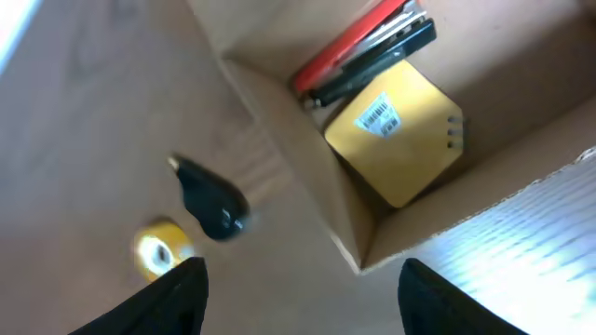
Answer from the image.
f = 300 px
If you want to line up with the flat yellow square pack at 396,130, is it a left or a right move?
right
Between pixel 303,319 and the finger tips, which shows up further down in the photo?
pixel 303,319
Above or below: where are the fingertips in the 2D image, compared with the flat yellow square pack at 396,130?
below
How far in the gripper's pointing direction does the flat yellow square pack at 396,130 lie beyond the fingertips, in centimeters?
13.2 cm
